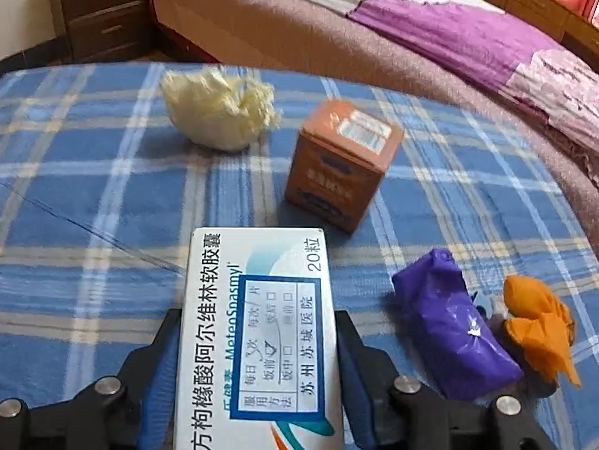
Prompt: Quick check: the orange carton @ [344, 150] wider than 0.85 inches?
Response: yes

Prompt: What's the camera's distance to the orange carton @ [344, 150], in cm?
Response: 15.4 centimeters

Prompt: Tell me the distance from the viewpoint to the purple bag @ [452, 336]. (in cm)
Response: 13.0 centimeters

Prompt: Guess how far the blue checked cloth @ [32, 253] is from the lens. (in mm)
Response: 154 millimeters

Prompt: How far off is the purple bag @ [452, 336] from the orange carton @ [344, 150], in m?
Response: 0.096 meters

